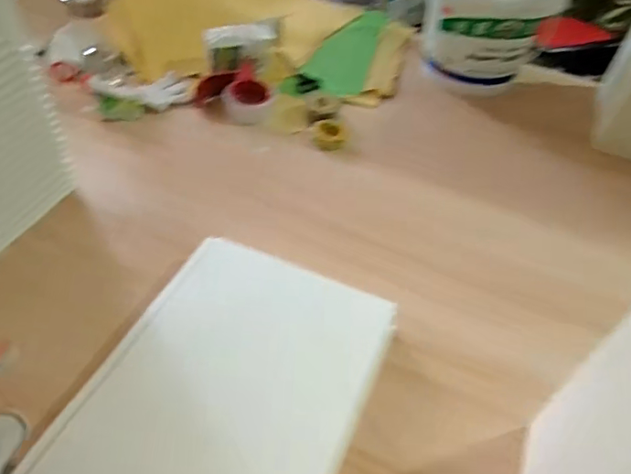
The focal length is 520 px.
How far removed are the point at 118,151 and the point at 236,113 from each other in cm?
22.6

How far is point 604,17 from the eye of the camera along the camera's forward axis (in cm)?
192.8

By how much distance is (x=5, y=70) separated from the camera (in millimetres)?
665

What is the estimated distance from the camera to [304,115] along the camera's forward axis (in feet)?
3.22

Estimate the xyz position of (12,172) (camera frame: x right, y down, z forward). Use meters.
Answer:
(-0.421, -0.090, 0.717)

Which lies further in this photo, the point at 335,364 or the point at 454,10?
the point at 454,10

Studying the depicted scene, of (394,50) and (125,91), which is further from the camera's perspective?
(394,50)

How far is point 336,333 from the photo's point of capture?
0.60 metres

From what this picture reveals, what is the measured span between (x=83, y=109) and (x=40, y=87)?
262 mm

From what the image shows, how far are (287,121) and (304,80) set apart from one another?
0.14 meters

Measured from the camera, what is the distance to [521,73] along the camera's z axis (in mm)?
1132

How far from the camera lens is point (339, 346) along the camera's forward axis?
1.942 ft

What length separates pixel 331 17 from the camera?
48.78 inches

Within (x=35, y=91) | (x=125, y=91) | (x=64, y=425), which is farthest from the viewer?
(x=125, y=91)

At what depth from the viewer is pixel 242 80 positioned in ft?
3.26

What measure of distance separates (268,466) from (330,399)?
0.311 feet

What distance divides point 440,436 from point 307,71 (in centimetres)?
78.2

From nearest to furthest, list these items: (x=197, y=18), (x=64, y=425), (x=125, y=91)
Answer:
(x=64, y=425) → (x=125, y=91) → (x=197, y=18)

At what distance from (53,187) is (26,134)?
0.327ft

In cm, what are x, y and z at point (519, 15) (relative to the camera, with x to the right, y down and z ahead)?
(37.8, -41.0, 95.5)

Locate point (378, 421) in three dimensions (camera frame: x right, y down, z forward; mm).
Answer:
(75, 219, 614)

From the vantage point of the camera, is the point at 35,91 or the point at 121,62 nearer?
the point at 35,91

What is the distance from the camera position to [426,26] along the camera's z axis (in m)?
1.10
